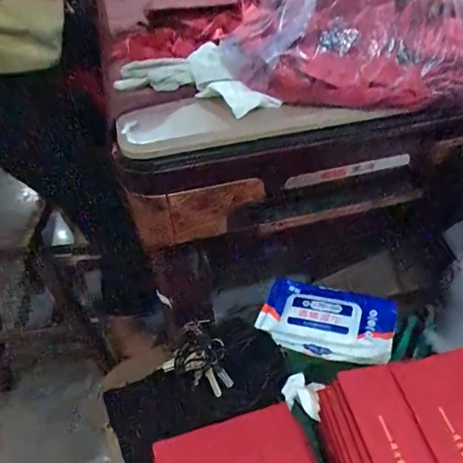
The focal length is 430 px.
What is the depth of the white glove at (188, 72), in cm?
47.3
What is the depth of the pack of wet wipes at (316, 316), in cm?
54.2
